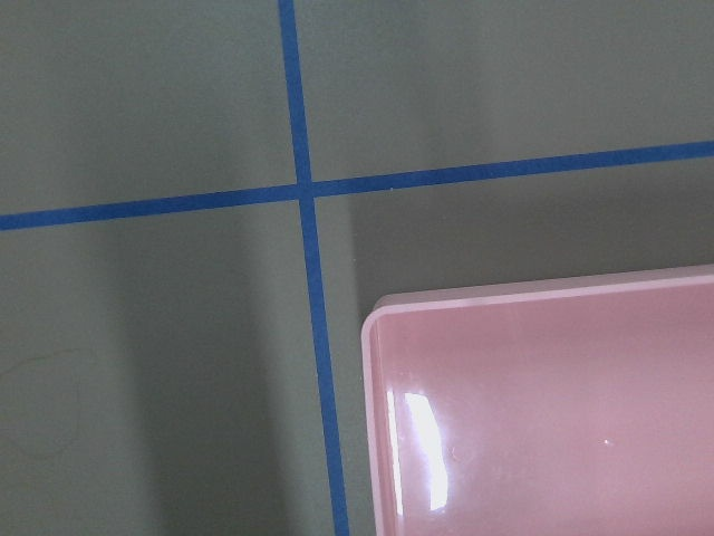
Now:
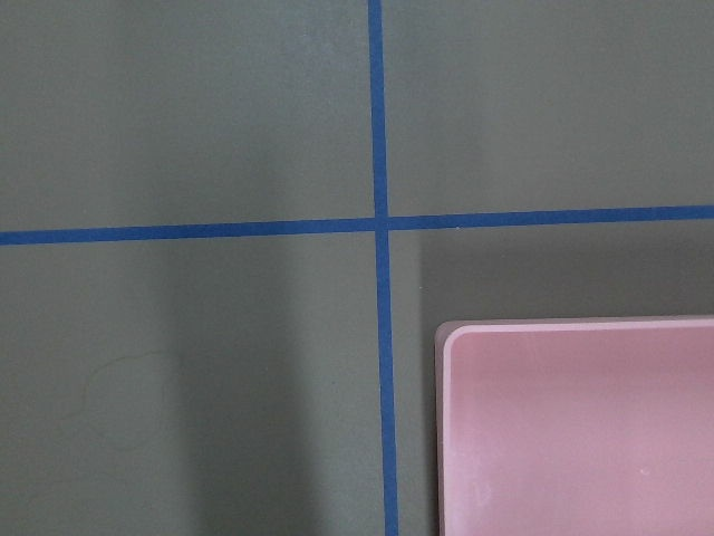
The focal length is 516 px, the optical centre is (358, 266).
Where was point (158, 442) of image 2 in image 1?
[80, 447]
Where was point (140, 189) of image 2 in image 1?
[27, 169]
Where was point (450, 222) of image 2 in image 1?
[382, 184]
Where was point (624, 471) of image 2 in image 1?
[586, 443]
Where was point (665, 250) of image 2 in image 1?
[624, 200]
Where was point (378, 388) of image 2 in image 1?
[315, 372]
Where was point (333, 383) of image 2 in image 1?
[265, 371]
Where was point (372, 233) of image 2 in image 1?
[295, 202]
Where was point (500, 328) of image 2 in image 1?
[424, 306]
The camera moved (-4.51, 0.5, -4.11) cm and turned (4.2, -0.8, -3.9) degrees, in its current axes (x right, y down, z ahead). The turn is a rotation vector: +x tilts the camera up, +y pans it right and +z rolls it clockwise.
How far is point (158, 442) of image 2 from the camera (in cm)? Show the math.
In image 1: (80, 447)
Lens distortion: small
Without the rotation = (80, 447) rotated by (-4.2, 0.8, 3.9) degrees = (69, 469)
Disparity in x = 69 − 158 = -89 px
Pixels from centre = 69 − 358 = -289 px
Depth = (focal length × move right − pixels from centre × move ahead) / disparity = (516 × (-4.51) − (-289) × (-4.11)) / (-89) = (-2327.16 − 1187.79) / (-89) = -3514.95 / (-89) = 39.5 cm
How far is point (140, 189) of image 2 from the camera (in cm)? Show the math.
In image 1: (27, 169)
Lens distortion: small
Without the rotation = (27, 169) rotated by (-4.2, 0.8, 3.9) degrees = (47, 187)
Disparity in x = 47 − 140 = -93 px
Pixels from centre = 47 − 358 = -311 px
Depth = (focal length × move right − pixels from centre × move ahead) / disparity = (516 × (-4.51) − (-311) × (-4.11)) / (-93) = (-2327.16 − 1278.21) / (-93) = -3605.37 / (-93) = 38.8 cm
